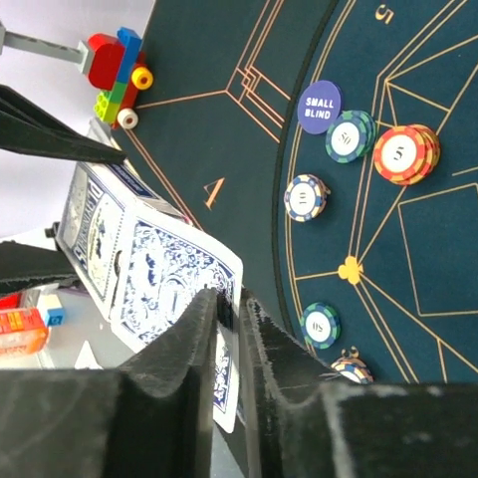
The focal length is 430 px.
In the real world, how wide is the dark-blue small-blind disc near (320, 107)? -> The dark-blue small-blind disc near (320, 107): about 1.8 inches.
